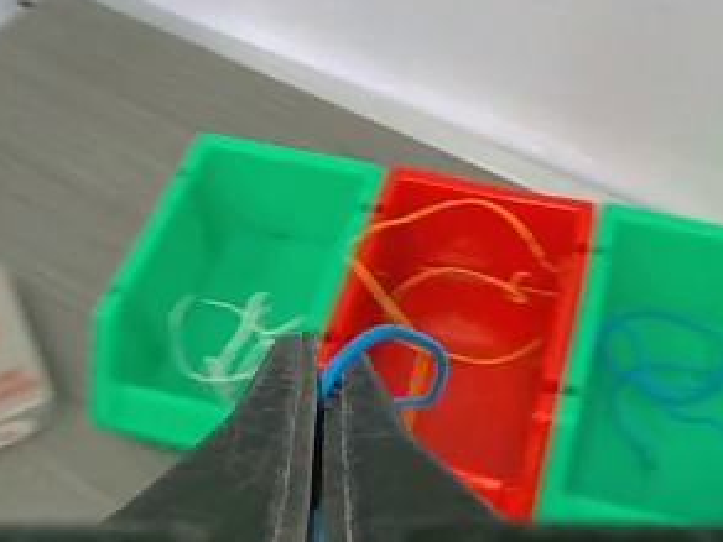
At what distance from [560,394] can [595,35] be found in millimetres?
237

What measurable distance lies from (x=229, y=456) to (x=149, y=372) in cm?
47.4

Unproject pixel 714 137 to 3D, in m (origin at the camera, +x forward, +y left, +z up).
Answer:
(0.584, -0.212, 0.080)

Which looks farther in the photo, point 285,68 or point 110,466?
point 285,68

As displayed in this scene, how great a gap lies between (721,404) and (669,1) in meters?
0.23

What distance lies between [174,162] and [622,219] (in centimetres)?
32.1

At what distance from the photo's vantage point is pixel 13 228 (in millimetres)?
655

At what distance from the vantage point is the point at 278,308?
0.60 metres

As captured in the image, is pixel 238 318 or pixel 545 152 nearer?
pixel 238 318

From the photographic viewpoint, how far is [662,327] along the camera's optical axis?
1.876 feet

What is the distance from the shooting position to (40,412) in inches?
21.49

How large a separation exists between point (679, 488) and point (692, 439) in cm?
3.2

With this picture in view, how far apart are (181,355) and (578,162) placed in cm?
29.5

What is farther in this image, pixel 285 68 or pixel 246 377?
pixel 285 68

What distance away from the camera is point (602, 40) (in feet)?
1.91

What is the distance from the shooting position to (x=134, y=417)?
519 millimetres

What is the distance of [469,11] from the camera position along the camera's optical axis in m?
0.63

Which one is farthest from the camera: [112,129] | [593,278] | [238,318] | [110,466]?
[112,129]

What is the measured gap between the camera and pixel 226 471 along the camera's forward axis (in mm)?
94

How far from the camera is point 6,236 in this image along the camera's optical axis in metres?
0.65

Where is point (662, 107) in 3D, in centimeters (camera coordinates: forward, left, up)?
(59.0, -18.2, 9.9)

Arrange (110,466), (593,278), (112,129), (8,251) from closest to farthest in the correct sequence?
1. (593,278)
2. (110,466)
3. (8,251)
4. (112,129)

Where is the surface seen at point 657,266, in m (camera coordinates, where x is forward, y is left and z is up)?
(0.545, -0.165, 0.003)
